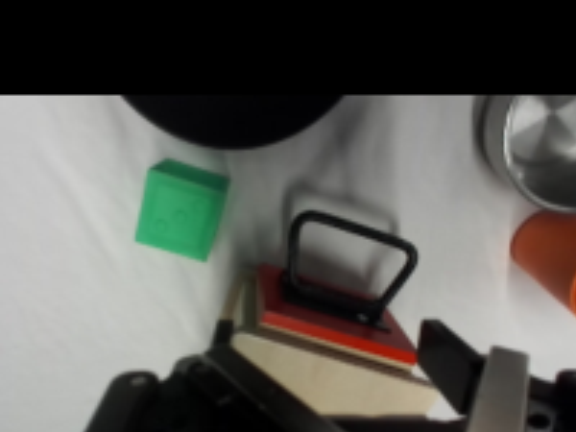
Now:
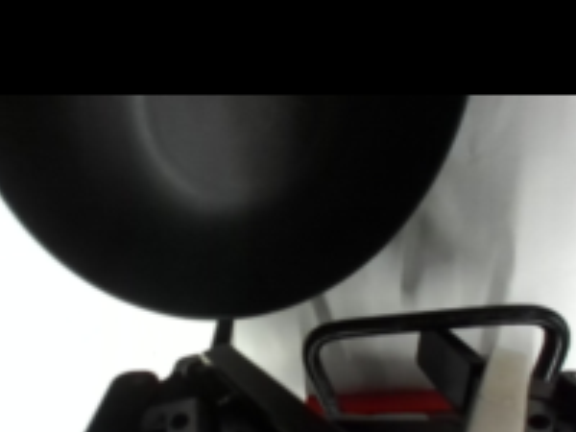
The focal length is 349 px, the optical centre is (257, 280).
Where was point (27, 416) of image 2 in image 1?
[16, 142]
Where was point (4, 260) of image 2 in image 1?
out of view
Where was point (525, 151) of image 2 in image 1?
out of view
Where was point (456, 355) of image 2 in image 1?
on the gripper
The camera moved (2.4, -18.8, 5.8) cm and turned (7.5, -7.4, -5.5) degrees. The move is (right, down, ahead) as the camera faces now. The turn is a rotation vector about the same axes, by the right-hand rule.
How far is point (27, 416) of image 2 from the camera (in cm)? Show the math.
In image 1: (16, 142)
Lens distortion: small
With the camera's turn undone = (16, 142) rotated by (-7.5, 7.4, 5.5) degrees = (96, 183)
Shift in y = 183 − 416 = -233 px
Pixels from centre = 183 − 280 = -97 px
Depth = (focal length × move down − pixels from centre × move ahead) / shift = (349 × (-18.8) − (-97) × 5.8) / (-233) = (-6561.2 − (-562.6)) / (-233) = -5998.6 / (-233) = 25.7 cm
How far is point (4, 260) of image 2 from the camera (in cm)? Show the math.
In image 1: out of view, so can't triangulate
Depth ≈ 21.9 cm
